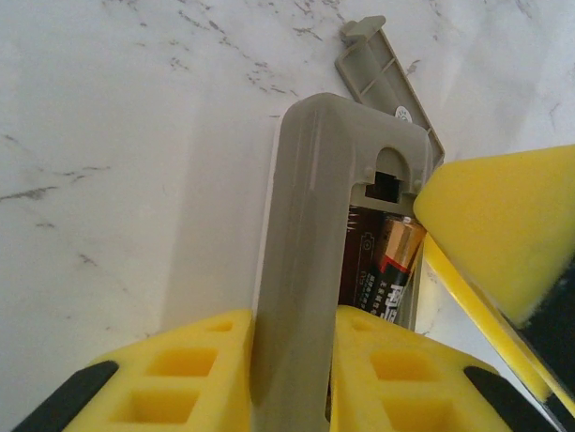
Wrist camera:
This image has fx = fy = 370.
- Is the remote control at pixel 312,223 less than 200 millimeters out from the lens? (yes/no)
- yes
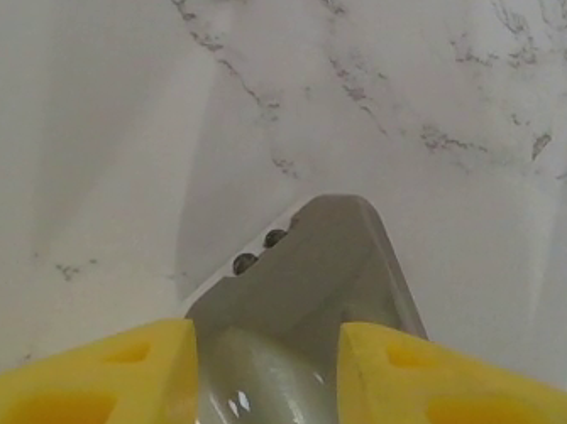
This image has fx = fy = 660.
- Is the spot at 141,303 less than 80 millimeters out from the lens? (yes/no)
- no
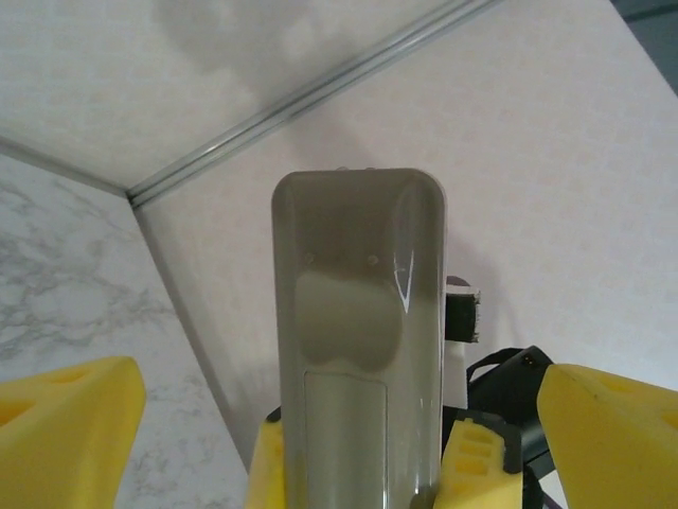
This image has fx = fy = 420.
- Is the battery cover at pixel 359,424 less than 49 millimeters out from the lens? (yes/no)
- no
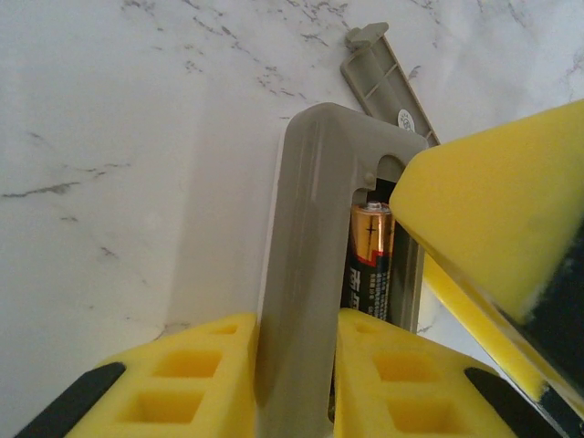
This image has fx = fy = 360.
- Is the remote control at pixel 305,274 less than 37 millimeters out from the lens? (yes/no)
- no
